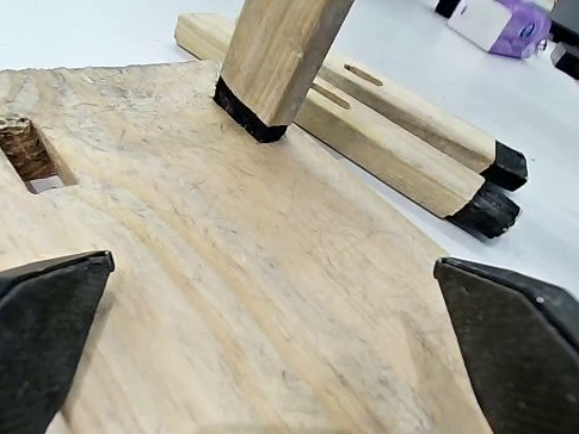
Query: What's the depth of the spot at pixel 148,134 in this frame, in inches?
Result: 6 in
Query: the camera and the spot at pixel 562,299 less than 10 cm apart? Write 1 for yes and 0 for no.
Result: 1
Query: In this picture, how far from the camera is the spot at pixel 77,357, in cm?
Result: 8 cm
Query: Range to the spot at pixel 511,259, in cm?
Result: 21 cm
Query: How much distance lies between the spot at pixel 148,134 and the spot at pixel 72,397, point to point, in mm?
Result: 105 mm
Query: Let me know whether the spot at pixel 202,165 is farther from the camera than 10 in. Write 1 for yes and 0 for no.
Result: 0
